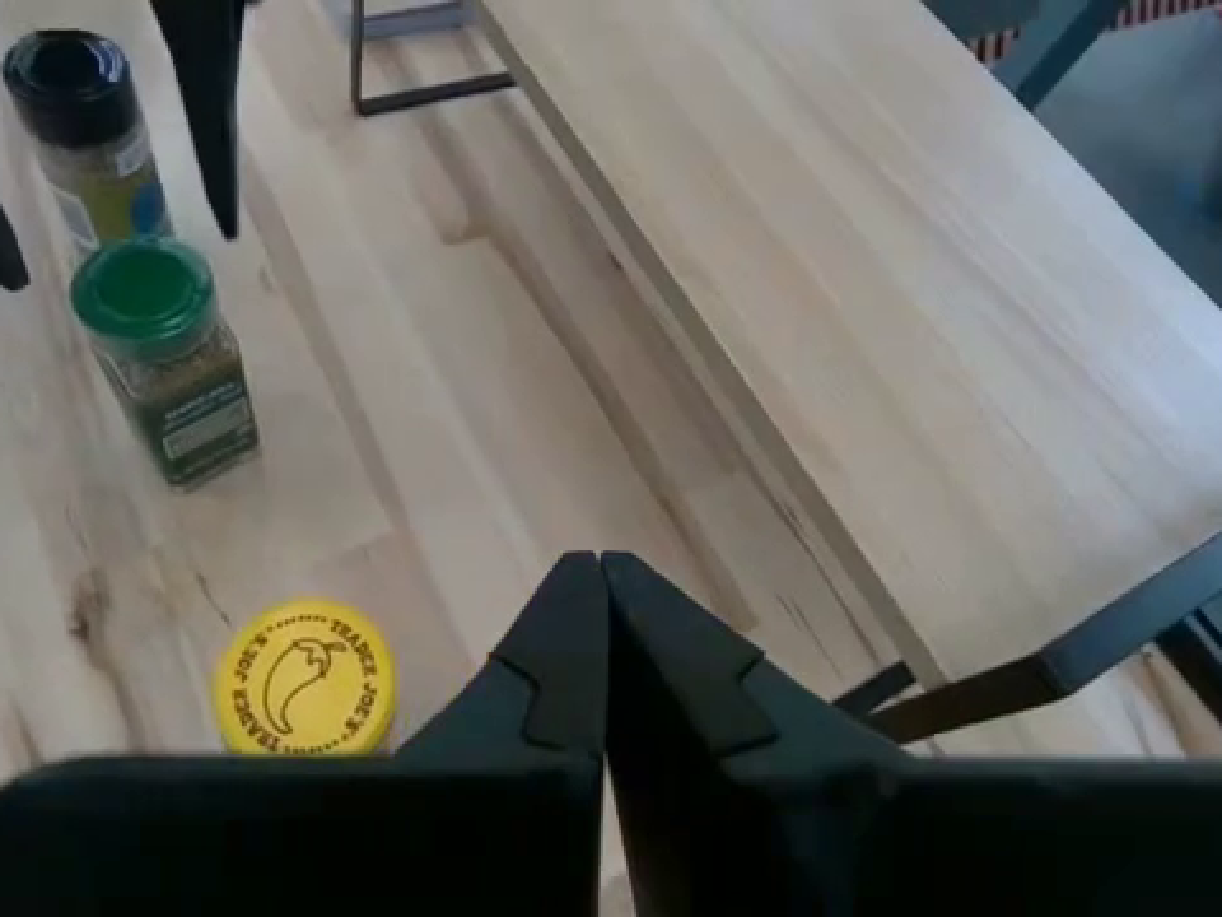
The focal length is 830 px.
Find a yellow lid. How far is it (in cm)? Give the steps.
Position in the image: (311, 676)
Edge pixels: (215, 674), (393, 679)
Size in pixels = √((393 − 215)² + (679 − 674)²) = 178 px
Real size ≈ 4.7 cm
Depth = focal length × real size ÷ size in pixels = 830 × 4.7 ÷ 178 = 21.9 cm
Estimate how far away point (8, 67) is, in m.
0.308
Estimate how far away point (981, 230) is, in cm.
29.7
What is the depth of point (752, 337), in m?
0.255
